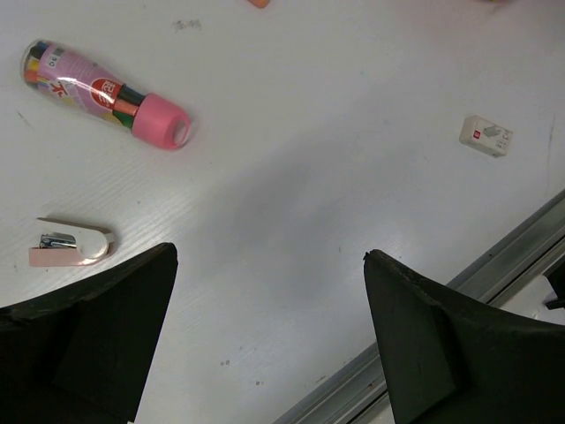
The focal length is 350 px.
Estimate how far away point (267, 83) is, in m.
0.356
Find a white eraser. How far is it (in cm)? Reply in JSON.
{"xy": [483, 136], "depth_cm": 39.4}
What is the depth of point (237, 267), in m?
0.350
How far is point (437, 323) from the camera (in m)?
0.078
